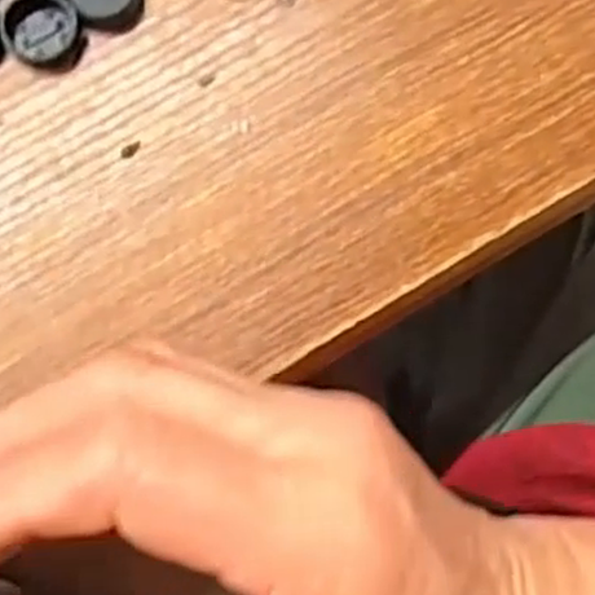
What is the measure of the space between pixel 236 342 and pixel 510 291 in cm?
15.5

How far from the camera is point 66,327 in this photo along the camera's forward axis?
288mm

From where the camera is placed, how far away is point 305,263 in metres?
0.29

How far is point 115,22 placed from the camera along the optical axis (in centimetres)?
29.9

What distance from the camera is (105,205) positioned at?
11.54 inches

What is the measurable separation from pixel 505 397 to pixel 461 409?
0.02 m

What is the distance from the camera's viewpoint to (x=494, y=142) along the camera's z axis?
0.29 metres

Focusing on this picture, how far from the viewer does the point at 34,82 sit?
0.30 meters

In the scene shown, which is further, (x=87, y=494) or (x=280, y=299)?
(x=280, y=299)

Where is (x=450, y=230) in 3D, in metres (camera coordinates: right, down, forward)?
(0.048, -0.021, 0.289)

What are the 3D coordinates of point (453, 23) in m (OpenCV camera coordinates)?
(0.050, -0.088, 0.300)

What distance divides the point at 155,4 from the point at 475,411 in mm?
215

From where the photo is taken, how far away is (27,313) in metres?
0.29

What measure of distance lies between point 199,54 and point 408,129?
6.9 cm

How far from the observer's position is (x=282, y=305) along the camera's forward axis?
0.29 m

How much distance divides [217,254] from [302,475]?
0.12 meters

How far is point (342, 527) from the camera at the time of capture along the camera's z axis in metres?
0.18

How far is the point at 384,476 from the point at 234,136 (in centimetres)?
14.0

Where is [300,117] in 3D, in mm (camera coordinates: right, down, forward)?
(2, -56, 296)

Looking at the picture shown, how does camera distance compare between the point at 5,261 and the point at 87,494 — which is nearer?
the point at 87,494
